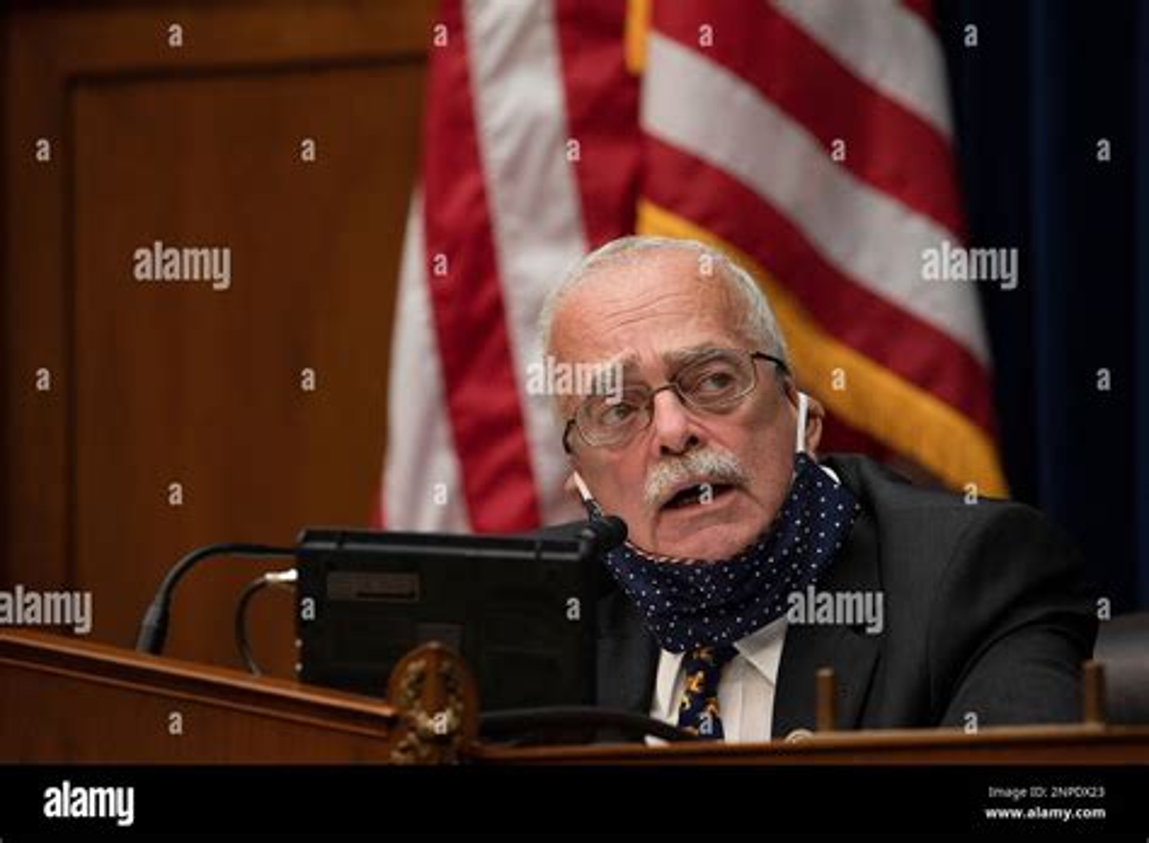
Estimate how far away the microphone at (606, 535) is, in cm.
372.1
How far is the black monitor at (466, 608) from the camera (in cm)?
357.2
